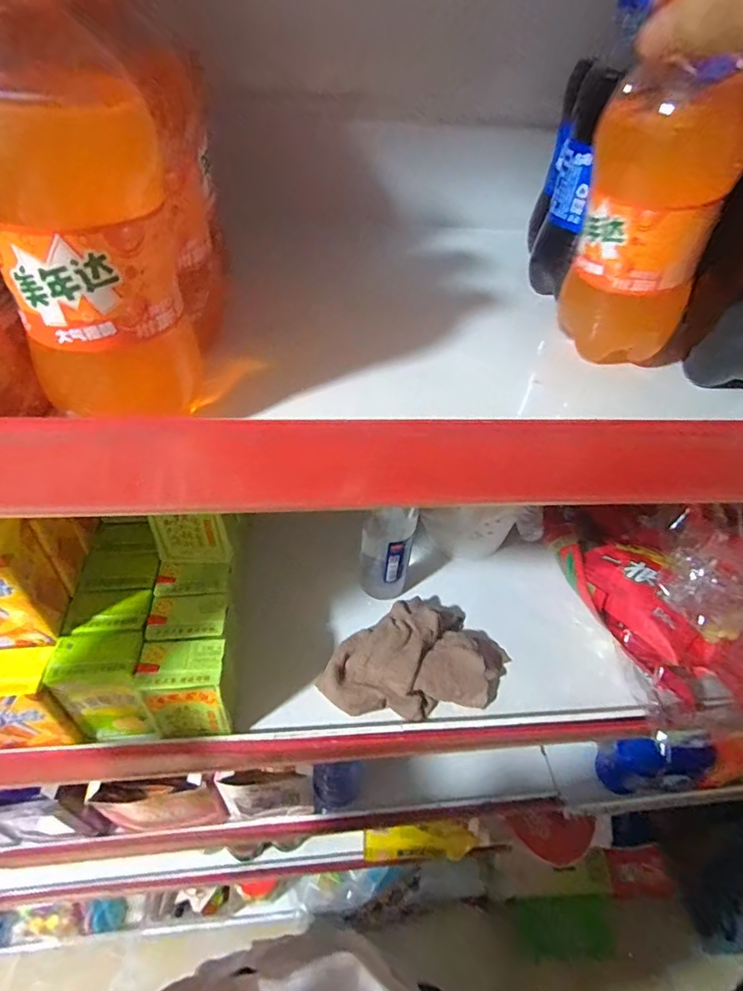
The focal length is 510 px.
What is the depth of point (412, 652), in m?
0.479
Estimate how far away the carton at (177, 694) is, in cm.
42.7
